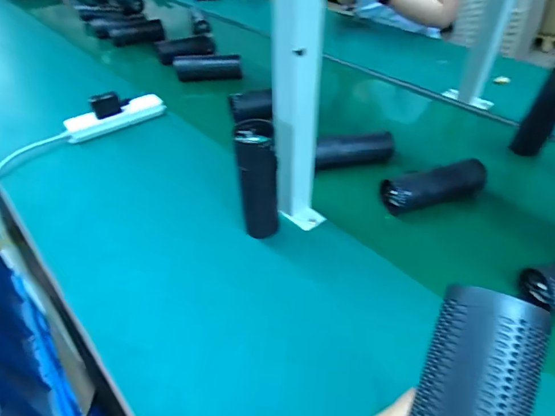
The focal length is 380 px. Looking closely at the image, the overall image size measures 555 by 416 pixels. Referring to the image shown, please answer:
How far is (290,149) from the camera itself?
49.9 cm

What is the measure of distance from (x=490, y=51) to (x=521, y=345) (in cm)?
76.8

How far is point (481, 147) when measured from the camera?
0.804 m

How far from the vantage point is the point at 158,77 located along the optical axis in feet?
3.481

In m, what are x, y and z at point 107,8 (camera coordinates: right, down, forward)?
(-0.573, -0.673, 1.292)

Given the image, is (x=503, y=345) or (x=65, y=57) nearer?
(x=503, y=345)

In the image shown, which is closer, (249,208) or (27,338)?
(249,208)

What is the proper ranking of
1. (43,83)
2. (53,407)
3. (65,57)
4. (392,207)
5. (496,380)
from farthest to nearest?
1. (65,57)
2. (43,83)
3. (53,407)
4. (392,207)
5. (496,380)

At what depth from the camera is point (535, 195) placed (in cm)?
72.3

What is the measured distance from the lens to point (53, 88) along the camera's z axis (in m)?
1.043

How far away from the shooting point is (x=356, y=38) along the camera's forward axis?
1.331 metres

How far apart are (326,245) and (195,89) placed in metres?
0.622

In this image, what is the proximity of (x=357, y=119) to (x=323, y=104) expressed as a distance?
0.154m

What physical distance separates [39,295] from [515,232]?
104.6 cm

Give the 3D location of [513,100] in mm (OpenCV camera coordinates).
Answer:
(566, -258, 921)

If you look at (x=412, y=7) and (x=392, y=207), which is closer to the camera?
(x=392, y=207)

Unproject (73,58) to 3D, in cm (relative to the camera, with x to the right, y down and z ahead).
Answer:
(-62.3, -45.6, 117.3)

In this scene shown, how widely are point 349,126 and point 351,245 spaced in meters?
1.018

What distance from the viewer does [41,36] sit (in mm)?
1272

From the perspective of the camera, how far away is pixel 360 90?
1.404 m

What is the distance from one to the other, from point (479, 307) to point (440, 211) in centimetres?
44.5

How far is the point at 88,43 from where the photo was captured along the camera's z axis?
1.238 meters

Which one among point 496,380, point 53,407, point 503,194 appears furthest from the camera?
point 503,194
